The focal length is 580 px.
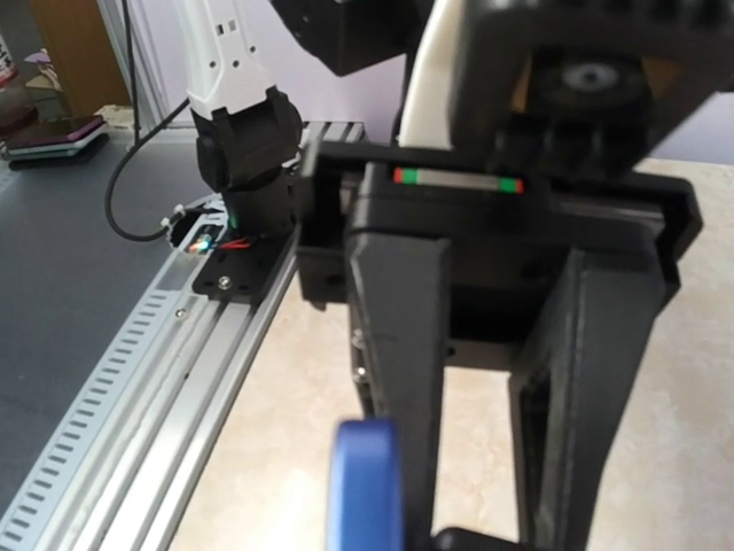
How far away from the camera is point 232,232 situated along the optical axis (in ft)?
1.80

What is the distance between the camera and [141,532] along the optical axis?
0.35m

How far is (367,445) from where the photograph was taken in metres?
0.07

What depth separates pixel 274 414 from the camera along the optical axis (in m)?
0.41

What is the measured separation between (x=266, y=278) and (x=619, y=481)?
0.32m

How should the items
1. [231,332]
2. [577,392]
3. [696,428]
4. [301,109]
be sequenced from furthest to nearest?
1. [301,109]
2. [231,332]
3. [696,428]
4. [577,392]

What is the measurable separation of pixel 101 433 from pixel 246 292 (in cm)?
16.4

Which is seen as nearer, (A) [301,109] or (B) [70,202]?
(B) [70,202]

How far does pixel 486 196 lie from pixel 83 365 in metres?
0.44

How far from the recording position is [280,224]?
21.09 inches

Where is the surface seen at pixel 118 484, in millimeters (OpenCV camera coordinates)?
(-169, 146, 378)

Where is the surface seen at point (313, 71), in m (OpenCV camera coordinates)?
(-0.058, -0.247, 0.686)

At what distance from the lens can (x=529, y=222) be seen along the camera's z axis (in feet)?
0.39

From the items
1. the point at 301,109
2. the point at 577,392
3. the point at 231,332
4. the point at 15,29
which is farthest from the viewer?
the point at 15,29

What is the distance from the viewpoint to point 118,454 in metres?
0.40

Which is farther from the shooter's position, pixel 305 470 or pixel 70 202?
pixel 70 202

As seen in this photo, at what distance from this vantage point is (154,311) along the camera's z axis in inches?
19.68

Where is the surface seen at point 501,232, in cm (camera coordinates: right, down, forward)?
(2.8, -0.9, 11.6)

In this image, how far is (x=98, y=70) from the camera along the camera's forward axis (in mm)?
1497

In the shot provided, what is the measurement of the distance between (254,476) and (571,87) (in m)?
0.36

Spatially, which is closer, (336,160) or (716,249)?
(336,160)

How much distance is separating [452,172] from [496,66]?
0.06m

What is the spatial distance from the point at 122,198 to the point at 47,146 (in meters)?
0.18
